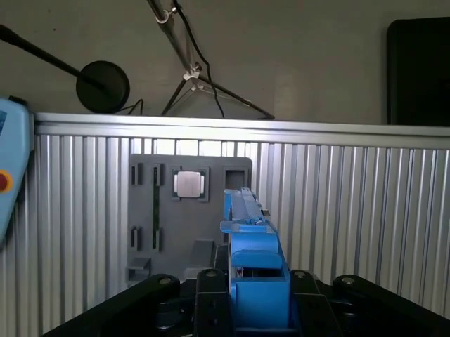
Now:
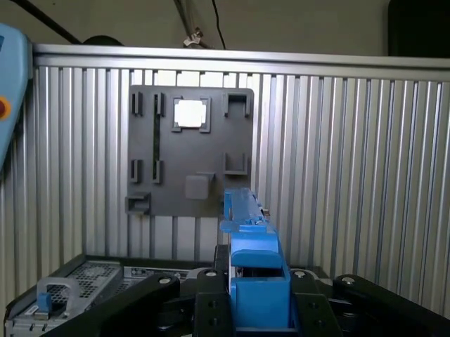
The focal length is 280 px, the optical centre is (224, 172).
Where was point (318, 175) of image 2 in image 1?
[315, 242]
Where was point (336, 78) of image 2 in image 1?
[333, 147]
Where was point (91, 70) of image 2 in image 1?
[91, 138]
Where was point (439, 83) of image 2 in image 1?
[433, 151]
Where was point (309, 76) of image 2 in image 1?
[306, 144]
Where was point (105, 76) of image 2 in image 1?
[105, 145]
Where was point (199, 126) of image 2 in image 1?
[198, 196]
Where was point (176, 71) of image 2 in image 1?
[175, 140]
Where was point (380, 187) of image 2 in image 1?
[376, 253]
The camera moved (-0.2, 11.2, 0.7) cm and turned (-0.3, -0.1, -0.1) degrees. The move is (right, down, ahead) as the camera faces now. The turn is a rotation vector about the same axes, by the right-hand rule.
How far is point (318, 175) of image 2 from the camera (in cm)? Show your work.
Match in image 1: (315, 242)
Lens distortion: small
Corrected for the turn = (315, 242) rotated by (0.3, 0.1, 0.1) degrees = (315, 241)
Shift in y = 241 - 175 = 66 px
Pixels from centre = 241 - 172 = 69 px
Depth = (focal length * move down - pixels from centre * move ahead) / shift = (280 * 11.2 - 69 * 0.7) / 66 = (3136 - 48.3) / 66 = 3087.7 / 66 = 46.8 cm
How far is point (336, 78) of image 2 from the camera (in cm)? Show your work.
Match in image 1: (333, 147)
Lens distortion: small
Corrected for the turn = (333, 147) rotated by (0.3, 0.1, 0.1) degrees = (334, 146)
Shift in y = 146 - 78 = 68 px
Pixels from centre = 146 - 172 = -26 px
Depth = (focal length * move down - pixels from centre * move ahead) / shift = (280 * 11.2 - (-26) * 0.7) / 68 = (3136 - (-18.2)) / 68 = 3154.2 / 68 = 46.4 cm
